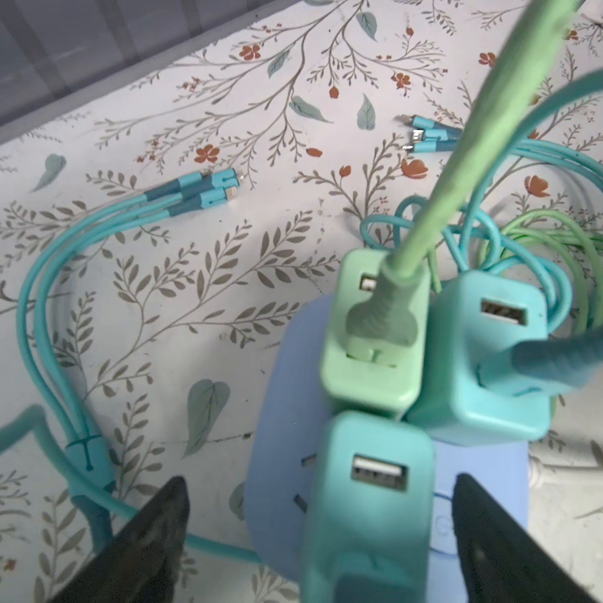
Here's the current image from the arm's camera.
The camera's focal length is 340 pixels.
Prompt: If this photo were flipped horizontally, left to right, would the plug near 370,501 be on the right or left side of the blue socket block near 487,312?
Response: right

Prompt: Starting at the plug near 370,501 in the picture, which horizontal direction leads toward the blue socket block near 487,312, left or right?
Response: right

